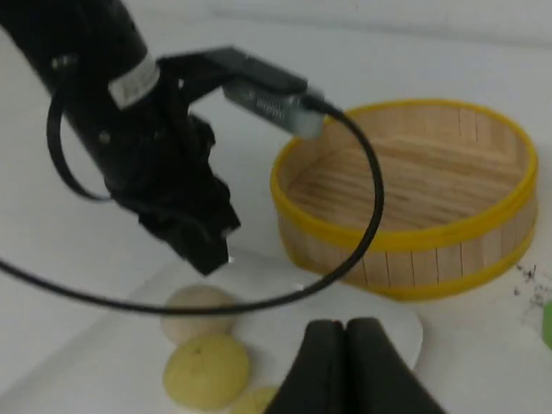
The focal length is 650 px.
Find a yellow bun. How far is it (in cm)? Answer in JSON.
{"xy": [206, 372], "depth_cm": 40.1}
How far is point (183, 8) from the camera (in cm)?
104.9
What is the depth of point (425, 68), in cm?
76.7
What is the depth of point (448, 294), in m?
0.459
